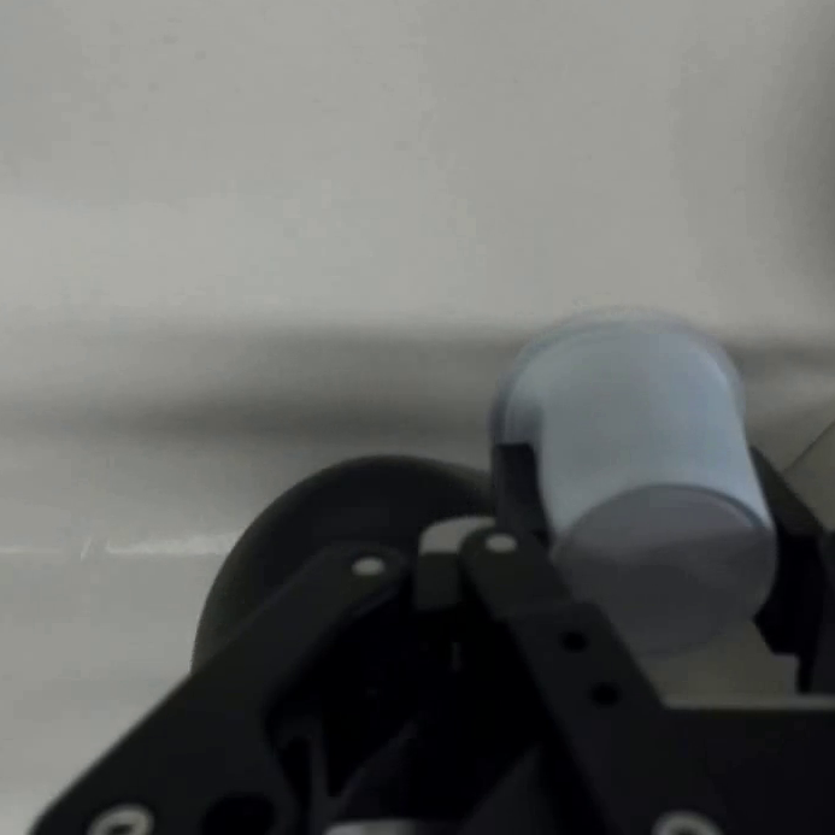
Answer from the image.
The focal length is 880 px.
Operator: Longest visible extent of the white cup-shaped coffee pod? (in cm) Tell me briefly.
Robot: Measured end to end, the white cup-shaped coffee pod is approximately 6.6 centimeters.
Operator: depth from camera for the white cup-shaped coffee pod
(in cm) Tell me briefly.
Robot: The white cup-shaped coffee pod lies at roughly 14.8 centimeters from the camera.
